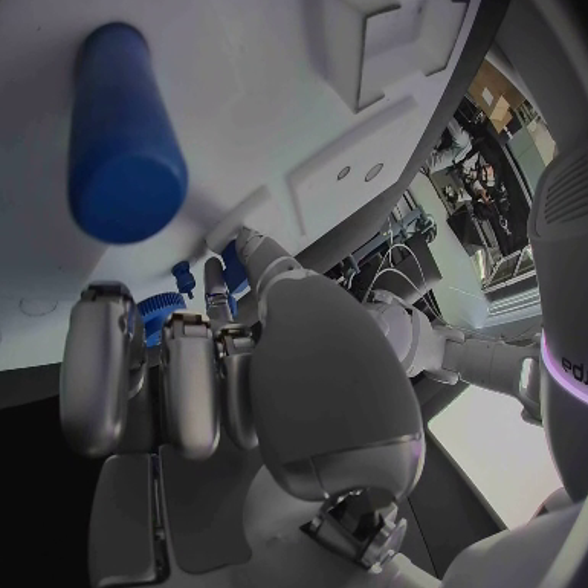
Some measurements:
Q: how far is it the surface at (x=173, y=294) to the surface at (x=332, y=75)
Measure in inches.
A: roughly 6.4 inches
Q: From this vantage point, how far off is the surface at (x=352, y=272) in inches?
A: I'd estimate 56.3 inches.
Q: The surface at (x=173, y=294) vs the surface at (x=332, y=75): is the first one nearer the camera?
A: no
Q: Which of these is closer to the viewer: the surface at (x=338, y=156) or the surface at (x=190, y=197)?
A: The surface at (x=190, y=197) is nearer the lens.
